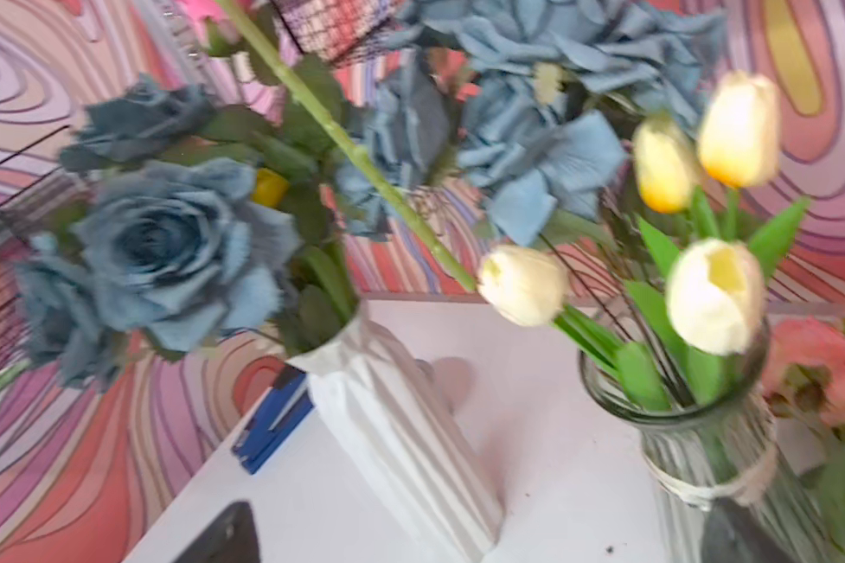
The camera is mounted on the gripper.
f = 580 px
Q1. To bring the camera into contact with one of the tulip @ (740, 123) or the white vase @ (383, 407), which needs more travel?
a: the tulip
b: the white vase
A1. b

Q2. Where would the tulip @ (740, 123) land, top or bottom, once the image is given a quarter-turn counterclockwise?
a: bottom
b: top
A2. b

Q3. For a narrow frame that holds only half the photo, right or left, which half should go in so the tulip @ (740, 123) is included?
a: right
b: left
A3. a

